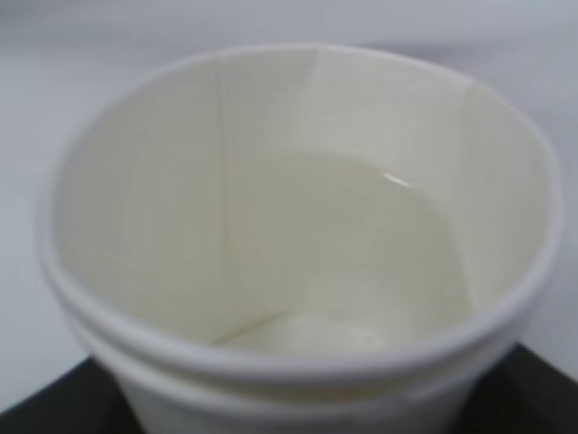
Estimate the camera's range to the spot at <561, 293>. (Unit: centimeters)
20.5 centimeters
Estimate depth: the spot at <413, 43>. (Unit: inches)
13.2 inches
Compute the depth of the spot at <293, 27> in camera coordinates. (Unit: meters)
0.353 meters
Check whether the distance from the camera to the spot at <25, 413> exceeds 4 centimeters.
Yes
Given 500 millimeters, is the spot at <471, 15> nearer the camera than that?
Yes
